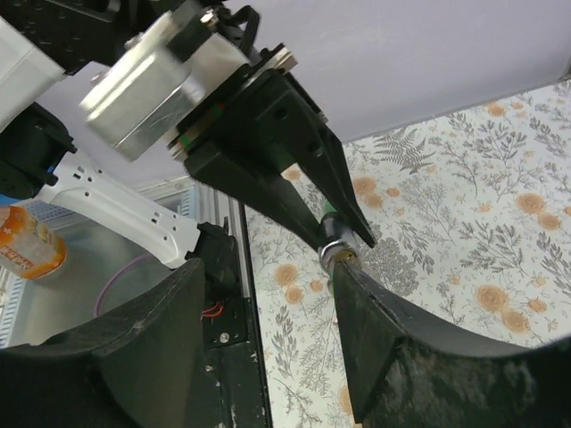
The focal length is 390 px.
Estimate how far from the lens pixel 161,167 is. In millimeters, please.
That's 824 mm.
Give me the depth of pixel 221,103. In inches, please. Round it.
Close to 7 in.
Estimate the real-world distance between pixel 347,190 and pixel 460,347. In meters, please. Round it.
About 0.20 m apart.
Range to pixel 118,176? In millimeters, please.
825 mm, roughly.
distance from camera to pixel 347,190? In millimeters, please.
I'd say 258 mm.
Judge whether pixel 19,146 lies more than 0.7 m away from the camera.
Nope.
